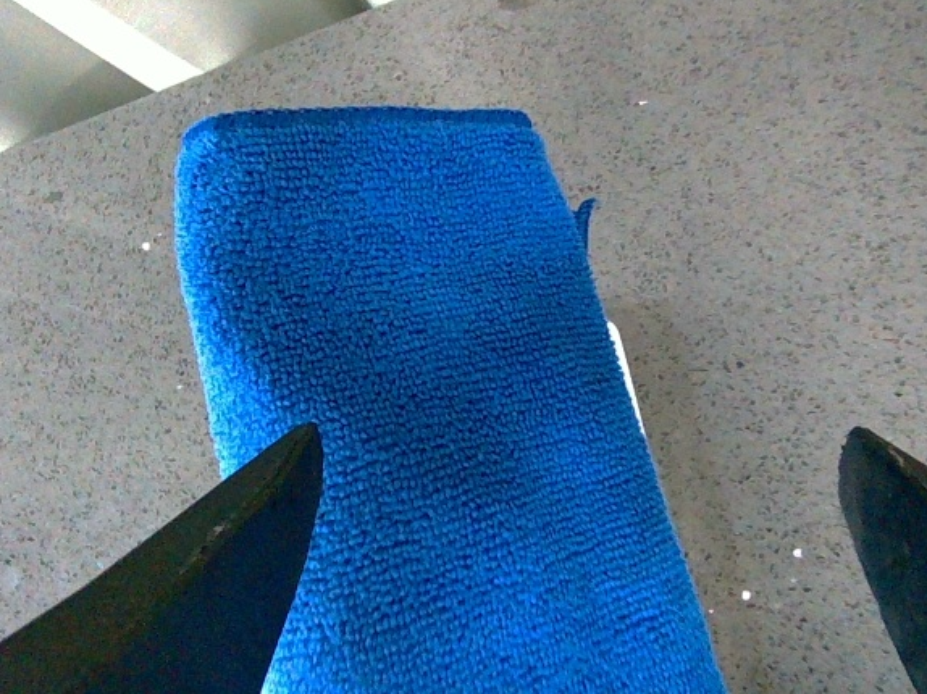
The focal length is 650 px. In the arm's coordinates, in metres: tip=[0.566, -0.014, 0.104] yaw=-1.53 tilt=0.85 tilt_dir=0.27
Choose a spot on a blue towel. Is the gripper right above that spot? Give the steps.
Blue towel: pixel (390, 291)
Where the gripper would land: (608, 473)
Error right in the picture: about -0.046 m
Error up in the picture: about 0.039 m
Picture right, in the arm's axes = (cos(yaw), sin(yaw)) = (cos(-1.53), sin(-1.53)) = (0.041, -0.999)
Picture up, in the arm's axes = (-sin(yaw), cos(yaw)) = (0.999, 0.041)
Move = error right * picture right + error up * picture up = -0.046 * (0.041, -0.999) + 0.039 * (0.999, 0.041) = (0.037, 0.048) m
New position = tip + move = (0.566, -0.014) + (0.037, 0.048) = (0.603, 0.034) m
Length of the move = sqrt(0.037^2 + 0.048^2) = 0.061 m
Lined up (within 0.02 m)? 0.061 >= 0.02, so no
